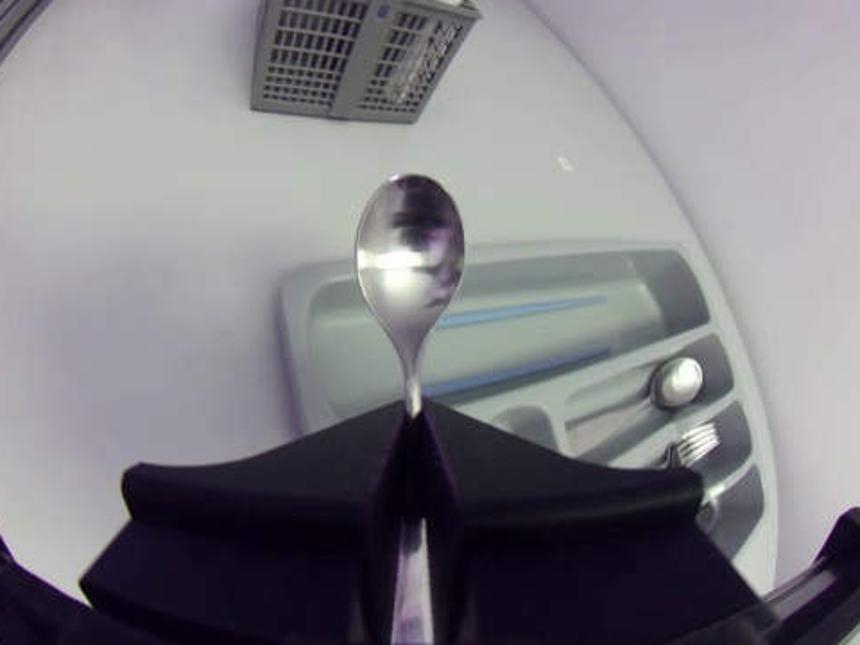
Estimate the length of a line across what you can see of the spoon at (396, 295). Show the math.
Physical span ≈ 2.5 cm
Edge pixels: (364, 295), (454, 295)
Apparent span = 454 − 364 = 90 px
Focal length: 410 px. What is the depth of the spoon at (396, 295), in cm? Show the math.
Depth = focal length × physical span / apparent span = 410 × 2.5 / 90 = 11.4 cm
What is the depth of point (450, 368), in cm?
24.0
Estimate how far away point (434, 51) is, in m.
0.259
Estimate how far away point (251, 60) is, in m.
0.295
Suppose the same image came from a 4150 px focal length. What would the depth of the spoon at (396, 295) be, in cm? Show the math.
Depth = focal length × physical span / apparent span = 4150 × 2.5 / 90 = 115.3 cm
